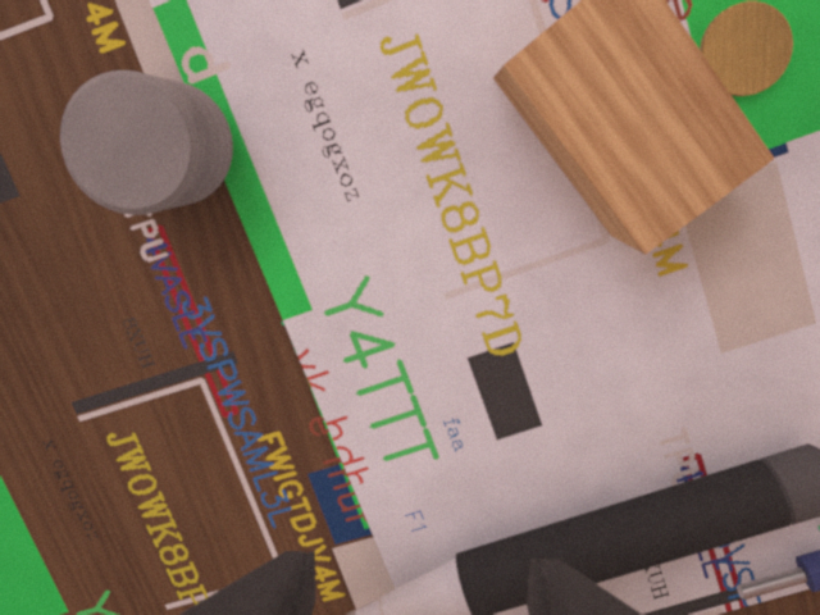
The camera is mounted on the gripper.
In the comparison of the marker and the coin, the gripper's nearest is the marker.
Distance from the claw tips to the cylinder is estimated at 10.8 centimetres.
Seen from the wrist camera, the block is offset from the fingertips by 4.2 centimetres right.
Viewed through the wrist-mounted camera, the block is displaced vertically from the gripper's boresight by 9.4 centimetres up.
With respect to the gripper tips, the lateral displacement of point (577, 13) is 3.0 centimetres right.
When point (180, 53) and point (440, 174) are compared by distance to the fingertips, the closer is point (440, 174).
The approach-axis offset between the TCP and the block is 1.8 centimetres.
